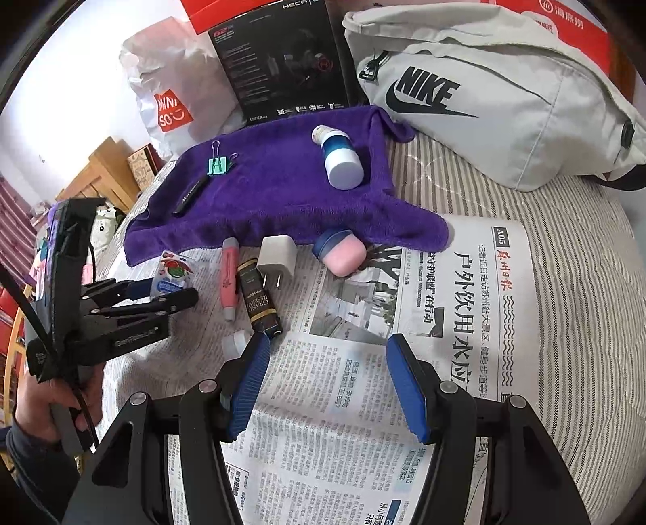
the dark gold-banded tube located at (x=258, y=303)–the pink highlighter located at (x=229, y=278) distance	4.2 centimeters.
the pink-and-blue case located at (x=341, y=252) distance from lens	19.1 centimeters.
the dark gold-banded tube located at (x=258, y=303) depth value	19.3 centimeters.
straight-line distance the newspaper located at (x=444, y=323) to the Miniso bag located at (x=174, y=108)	50.5 centimeters.
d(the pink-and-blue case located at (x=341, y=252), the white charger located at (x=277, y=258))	5.1 centimeters.
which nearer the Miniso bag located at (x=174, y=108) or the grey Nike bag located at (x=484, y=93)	The grey Nike bag.
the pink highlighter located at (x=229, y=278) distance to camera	21.1 centimeters.
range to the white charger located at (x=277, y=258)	19.3 centimeters.
